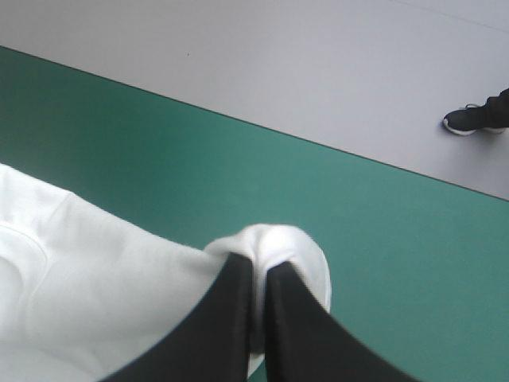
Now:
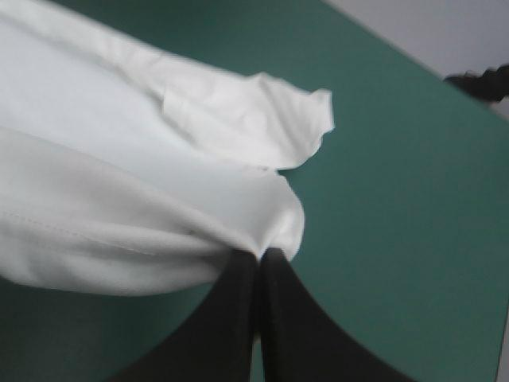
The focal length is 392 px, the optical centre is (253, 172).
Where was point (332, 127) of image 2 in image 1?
hidden
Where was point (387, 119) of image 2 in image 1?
[373, 250]
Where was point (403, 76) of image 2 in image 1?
[382, 180]
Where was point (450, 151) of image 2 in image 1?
[474, 275]
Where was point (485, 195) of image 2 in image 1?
out of view
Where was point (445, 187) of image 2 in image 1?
[481, 336]
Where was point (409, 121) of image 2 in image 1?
[405, 244]
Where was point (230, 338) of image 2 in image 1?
on the gripper
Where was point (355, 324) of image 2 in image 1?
out of view
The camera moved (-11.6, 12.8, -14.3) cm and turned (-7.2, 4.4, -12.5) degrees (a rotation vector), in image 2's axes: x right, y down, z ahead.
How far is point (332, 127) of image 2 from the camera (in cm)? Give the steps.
Match in image 1: hidden, so can't triangulate
Depth ≈ 53.2 cm
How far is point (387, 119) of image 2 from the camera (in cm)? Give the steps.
Match in image 1: (373, 250)
Lens distortion: small
Corrected for the turn = (373, 250) rotated by (7.2, -4.4, 12.5) degrees = (325, 219)
Shift in y = 219 - 119 = 100 px
Pixels from centre = 219 - 172 = 47 px
Depth = (focal length * move down - pixels from centre * move ahead) / shift = (392 * 12.8 - 47 * (-14.3)) / 100 = (5017.6 - (-672.1)) / 100 = 5689.7 / 100 = 56.9 cm
